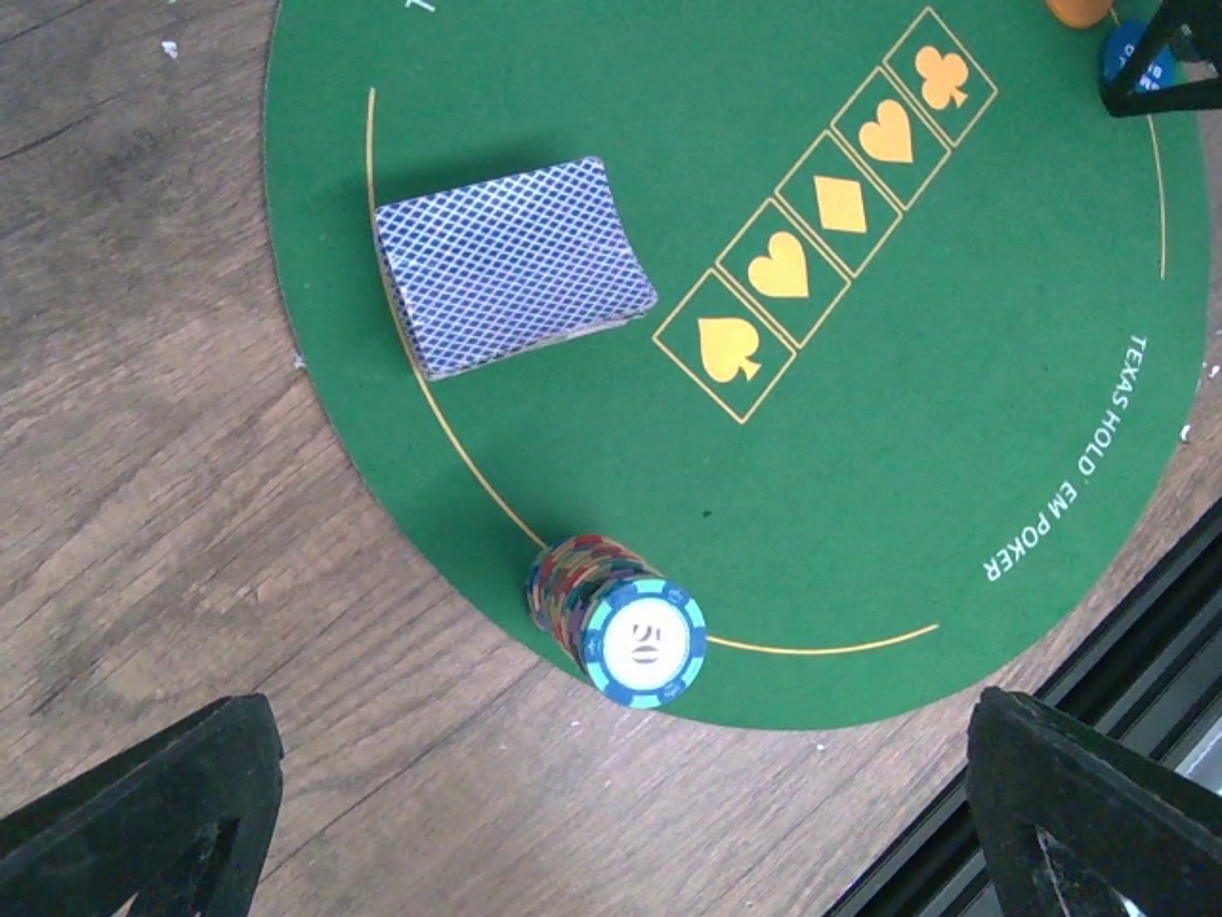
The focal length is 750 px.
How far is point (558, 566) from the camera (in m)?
0.265
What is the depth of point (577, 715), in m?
0.309
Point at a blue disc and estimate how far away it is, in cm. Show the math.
Location: (646, 635)
Opposite edges: (614, 700), (675, 585)
Span in pixels = sqrt((675 - 614)^2 + (700 - 585)^2) = 130 px
Real span: about 3.9 cm
Depth = focal length * real span / span in pixels = 750 * 3.9 / 130 = 22.5 cm
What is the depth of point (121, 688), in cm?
25.8
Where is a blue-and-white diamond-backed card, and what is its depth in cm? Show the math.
Location: (510, 266)
Opposite edges: (398, 296), (621, 229)
Span in pixels = sqrt((621 - 398)^2 + (296 - 229)^2) = 233 px
Real span: about 8.6 cm
Depth = focal length * real span / span in pixels = 750 * 8.6 / 233 = 27.7 cm
